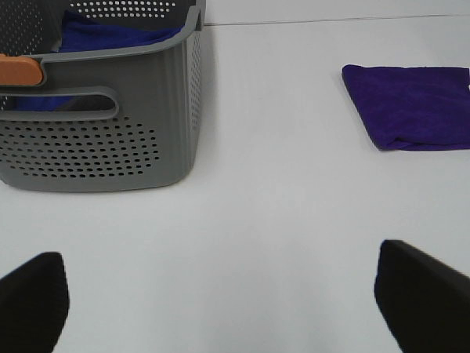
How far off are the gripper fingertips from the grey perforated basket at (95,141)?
About 0.289 m.

